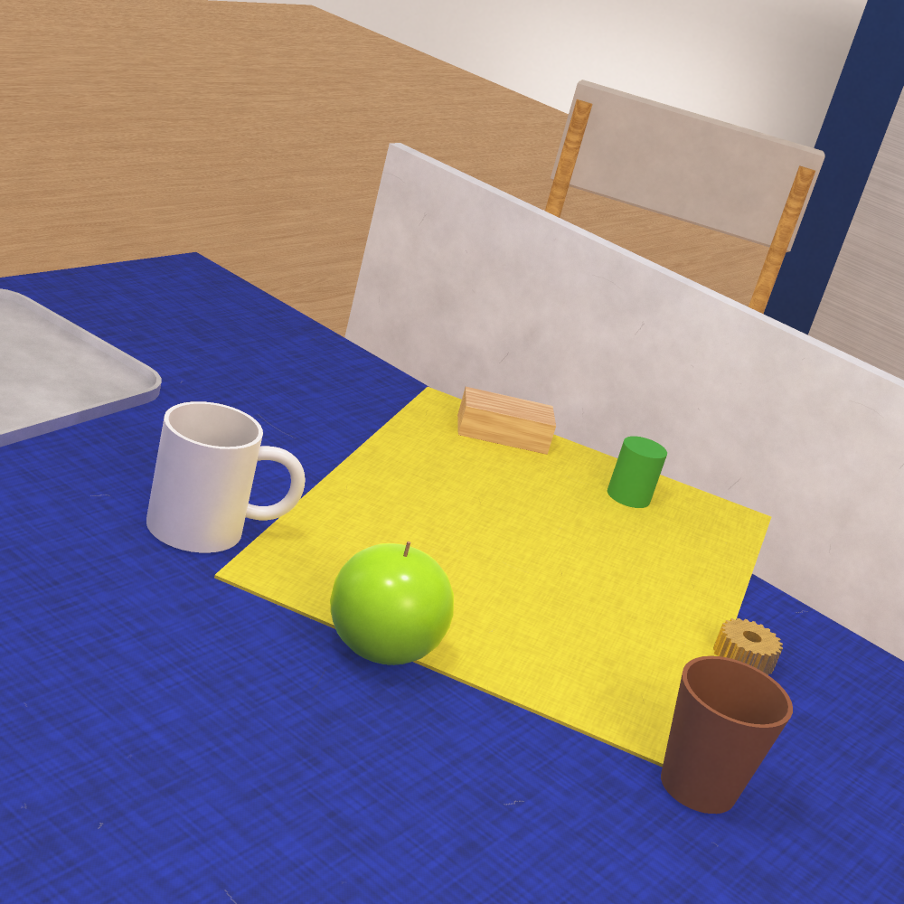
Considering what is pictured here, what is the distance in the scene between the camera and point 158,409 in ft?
3.895

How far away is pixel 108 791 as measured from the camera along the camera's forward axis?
77.7 centimetres

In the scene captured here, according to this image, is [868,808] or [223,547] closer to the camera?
[868,808]

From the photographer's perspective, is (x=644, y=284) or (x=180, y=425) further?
(x=644, y=284)

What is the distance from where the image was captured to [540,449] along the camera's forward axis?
1.287 meters

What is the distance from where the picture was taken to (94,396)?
1174mm

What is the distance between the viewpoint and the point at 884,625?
1443 mm

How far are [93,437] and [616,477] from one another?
0.439 meters

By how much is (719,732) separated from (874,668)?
0.299 m

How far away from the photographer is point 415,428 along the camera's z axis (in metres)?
1.270

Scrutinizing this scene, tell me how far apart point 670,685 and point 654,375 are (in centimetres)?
60.5

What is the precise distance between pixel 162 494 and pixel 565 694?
1.015 ft

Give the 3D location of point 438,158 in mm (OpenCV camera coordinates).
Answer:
(-46, -1029, 5028)

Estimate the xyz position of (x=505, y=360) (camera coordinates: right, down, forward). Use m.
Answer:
(0.063, -0.107, 1.673)

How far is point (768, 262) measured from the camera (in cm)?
239.6

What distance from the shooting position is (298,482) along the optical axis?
1019 millimetres
